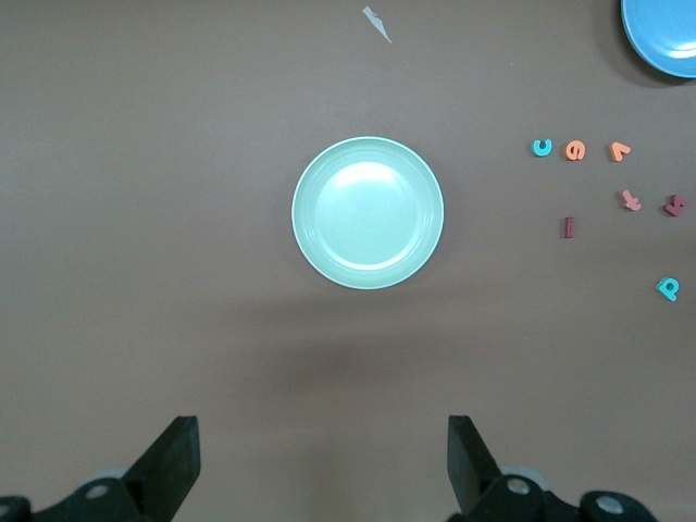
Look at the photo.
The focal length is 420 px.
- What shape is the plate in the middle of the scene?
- The plate is round.
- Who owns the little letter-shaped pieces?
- I can't tell from the photo who owns them.
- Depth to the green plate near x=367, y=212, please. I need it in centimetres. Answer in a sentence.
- The picture puts the green plate near x=367, y=212 at a depth of 56.6 cm.
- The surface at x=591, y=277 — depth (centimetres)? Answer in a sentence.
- The z-distance from the camera to the surface at x=591, y=277 is 59.1 cm.
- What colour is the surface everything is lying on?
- Greyish brown
